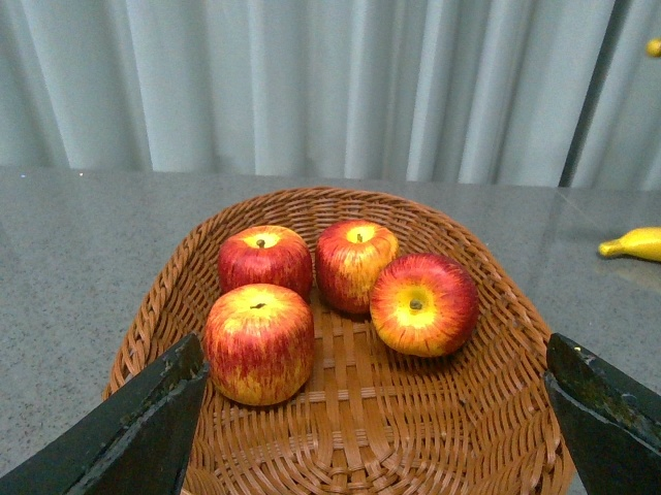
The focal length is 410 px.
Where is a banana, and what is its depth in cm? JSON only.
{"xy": [641, 242], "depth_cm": 44.5}
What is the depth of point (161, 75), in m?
0.59
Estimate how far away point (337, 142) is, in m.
0.66
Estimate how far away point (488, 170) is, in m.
0.66
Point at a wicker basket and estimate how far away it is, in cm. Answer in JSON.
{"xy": [382, 422], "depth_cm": 25.0}
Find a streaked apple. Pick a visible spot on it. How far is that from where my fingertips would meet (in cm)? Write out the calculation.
Where the fingertips would meet: at (366, 340), depth ≈ 10.2 cm
Streaked apple: at (423, 301), depth ≈ 26.0 cm
Ahead = object depth - fingertip depth = 26.0 - 10.2 = 15.8 cm
Right of the fingertips ≈ 5.0 cm
Down from the fingertips ≈ 0.9 cm
Distance = √(ahead² + right² + down²) = √(15.8² + 5.0² + 0.9²) = 16.6 cm
